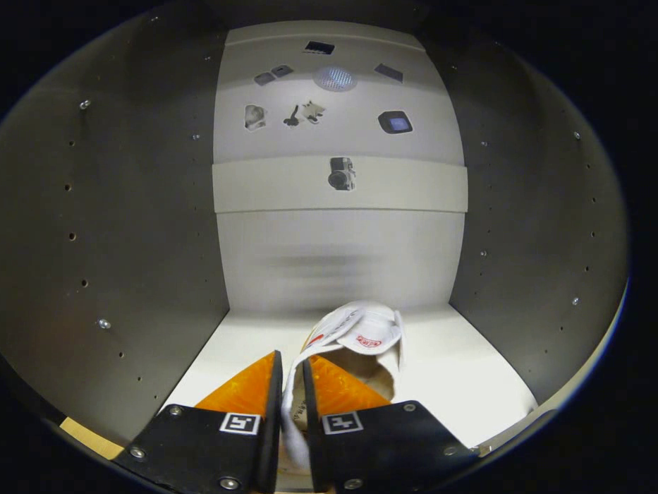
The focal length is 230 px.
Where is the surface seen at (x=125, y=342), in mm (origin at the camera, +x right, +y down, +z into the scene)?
(-130, 71, 93)

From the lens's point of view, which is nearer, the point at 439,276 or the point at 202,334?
the point at 202,334

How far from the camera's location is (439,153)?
0.810 feet

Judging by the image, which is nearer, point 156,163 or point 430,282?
point 156,163

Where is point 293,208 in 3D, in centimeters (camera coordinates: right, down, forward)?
(-3.9, -4.9, 25.1)

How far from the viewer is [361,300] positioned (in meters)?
0.287

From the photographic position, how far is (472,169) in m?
0.235

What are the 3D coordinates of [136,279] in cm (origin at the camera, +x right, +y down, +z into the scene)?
(-13.0, 2.5, 11.6)

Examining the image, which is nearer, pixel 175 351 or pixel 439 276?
pixel 175 351

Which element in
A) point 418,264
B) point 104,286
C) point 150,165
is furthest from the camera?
point 418,264

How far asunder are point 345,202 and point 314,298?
13.9cm

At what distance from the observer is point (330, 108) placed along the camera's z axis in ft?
0.760

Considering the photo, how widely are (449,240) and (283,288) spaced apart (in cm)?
22.6

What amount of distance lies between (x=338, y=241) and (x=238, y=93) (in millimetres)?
255

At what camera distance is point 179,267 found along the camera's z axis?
0.174 meters

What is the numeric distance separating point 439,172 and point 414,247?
11.2 centimetres

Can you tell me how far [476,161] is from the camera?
0.222 m

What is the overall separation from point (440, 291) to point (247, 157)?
0.317 meters

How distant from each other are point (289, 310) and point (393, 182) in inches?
8.69

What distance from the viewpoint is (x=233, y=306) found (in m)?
0.282

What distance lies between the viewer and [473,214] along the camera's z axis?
0.248 meters

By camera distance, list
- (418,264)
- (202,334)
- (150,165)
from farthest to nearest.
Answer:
(418,264) → (202,334) → (150,165)

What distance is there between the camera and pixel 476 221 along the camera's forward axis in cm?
24.3
